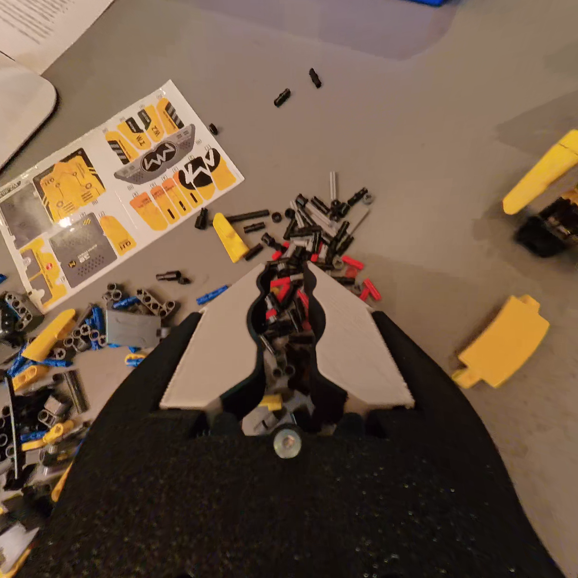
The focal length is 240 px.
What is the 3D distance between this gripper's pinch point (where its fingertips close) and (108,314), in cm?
11.9

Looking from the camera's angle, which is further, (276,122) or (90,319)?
(276,122)

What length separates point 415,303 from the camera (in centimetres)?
16.3

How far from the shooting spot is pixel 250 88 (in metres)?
0.21

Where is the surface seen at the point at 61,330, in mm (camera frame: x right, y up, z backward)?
(-162, -30, -173)

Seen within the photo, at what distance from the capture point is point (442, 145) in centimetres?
18.4

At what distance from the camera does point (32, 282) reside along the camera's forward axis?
0.629ft

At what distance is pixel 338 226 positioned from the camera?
0.572ft

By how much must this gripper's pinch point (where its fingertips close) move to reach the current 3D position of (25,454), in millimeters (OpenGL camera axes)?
(-174, -124, -8)

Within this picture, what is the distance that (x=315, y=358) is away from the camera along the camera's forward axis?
3.00 inches

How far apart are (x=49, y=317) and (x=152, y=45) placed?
0.26 metres

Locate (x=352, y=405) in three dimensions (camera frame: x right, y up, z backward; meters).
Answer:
(0.017, -0.031, -0.065)

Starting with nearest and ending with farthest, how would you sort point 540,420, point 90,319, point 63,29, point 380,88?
1. point 540,420
2. point 90,319
3. point 380,88
4. point 63,29

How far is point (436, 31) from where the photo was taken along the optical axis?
20.5 centimetres

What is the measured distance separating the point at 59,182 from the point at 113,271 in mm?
102

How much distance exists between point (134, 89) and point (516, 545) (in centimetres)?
34.2

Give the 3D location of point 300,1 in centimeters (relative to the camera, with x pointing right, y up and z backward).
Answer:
(1.1, 26.7, -22.5)

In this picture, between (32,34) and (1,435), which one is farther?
(32,34)

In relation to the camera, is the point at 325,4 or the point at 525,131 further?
the point at 325,4

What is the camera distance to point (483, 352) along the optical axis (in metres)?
0.14

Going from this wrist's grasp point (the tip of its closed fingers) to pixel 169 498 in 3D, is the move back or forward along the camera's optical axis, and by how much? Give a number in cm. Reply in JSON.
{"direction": "back", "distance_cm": 10.9}

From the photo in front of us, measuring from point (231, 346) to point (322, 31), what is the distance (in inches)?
11.34

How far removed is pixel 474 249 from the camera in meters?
0.17

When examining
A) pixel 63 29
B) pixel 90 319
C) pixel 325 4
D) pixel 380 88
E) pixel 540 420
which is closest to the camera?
pixel 540 420

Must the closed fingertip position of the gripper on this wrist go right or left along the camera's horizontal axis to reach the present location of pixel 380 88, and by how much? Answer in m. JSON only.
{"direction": "right", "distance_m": 0.075}

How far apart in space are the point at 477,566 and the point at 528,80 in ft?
0.97

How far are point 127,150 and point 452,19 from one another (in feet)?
0.98
